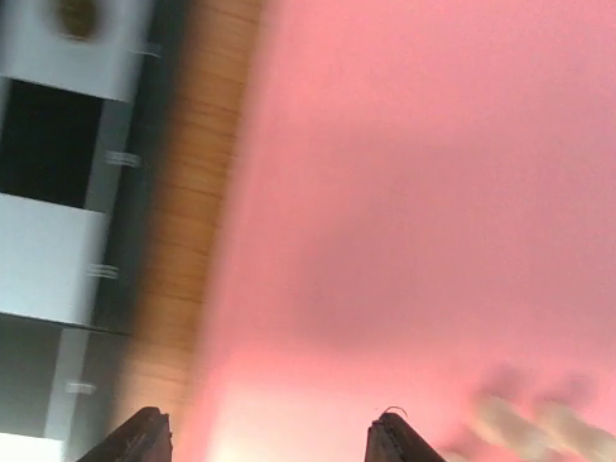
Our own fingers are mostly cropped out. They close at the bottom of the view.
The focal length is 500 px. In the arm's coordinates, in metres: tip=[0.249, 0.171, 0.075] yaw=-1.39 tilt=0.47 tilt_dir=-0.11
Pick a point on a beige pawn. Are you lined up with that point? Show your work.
Beige pawn: pixel (572, 436)
Where the gripper would land: (246, 371)
Gap right in the image ≈ 0.109 m
Gap up in the image ≈ -0.023 m
Image right, in the arm's axes = (cos(yaw), sin(yaw)) = (cos(-1.39), sin(-1.39)) = (0.180, -0.984)
Image up, in the arm's axes = (-sin(yaw), cos(yaw)) = (0.984, 0.180)
Move = gap right * image right + gap up * image up = 0.109 * (0.180, -0.984) + (-0.023) * (0.984, 0.180) = (-0.003, -0.111) m
New position = tip + move = (0.249, 0.171) + (-0.003, -0.111) = (0.246, 0.060) m
Length of the move = sqrt((-0.003)^2 + (-0.111)^2) = 0.111 m
Lined up (within 0.02 m)? 0.111 >= 0.02, so no
